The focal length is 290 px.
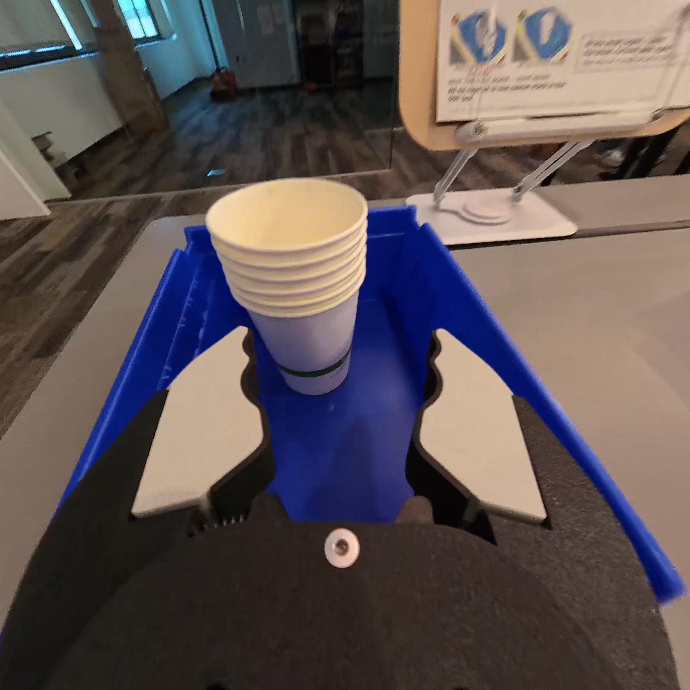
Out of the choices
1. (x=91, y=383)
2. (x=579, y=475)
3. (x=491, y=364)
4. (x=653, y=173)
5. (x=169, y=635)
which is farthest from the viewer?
(x=653, y=173)

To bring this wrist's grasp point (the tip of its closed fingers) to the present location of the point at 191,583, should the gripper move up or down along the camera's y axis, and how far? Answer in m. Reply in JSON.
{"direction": "down", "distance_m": 0.044}

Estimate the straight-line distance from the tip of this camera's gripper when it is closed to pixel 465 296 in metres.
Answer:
0.099

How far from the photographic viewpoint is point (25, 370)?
1.225 m

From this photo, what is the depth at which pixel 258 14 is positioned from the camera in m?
4.074

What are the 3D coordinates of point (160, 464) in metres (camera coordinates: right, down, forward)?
(-0.042, 0.027, 0.066)

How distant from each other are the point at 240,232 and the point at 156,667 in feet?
0.586

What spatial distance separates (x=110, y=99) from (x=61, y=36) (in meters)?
0.597

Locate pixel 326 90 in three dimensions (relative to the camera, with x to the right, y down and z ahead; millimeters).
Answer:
(-317, -4357, 4953)

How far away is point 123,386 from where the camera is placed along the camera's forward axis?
14.9 cm

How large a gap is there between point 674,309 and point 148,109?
5.518 meters

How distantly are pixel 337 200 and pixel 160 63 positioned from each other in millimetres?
6864

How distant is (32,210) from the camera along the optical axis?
2.236 m

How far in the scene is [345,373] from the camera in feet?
0.842

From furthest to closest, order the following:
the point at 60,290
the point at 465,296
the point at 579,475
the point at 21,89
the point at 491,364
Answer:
the point at 21,89, the point at 60,290, the point at 465,296, the point at 491,364, the point at 579,475

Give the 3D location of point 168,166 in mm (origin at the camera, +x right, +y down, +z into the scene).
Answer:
(-1789, -1804, 2926)

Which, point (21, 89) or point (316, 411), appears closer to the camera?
point (316, 411)

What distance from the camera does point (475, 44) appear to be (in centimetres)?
27.5

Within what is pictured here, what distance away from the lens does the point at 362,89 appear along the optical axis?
15.249 feet

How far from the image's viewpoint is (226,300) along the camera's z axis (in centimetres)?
29.6

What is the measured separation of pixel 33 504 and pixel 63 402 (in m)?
0.089

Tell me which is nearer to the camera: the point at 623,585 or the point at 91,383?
the point at 623,585

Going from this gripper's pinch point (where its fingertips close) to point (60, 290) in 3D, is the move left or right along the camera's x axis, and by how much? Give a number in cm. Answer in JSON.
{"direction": "left", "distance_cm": 157.2}

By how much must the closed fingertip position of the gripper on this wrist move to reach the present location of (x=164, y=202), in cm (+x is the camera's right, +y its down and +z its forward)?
(-145.2, -114.1, 219.0)

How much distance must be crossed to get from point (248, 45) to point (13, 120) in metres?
4.075

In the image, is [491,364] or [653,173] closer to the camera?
[491,364]

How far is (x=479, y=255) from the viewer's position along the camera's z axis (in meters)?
0.392
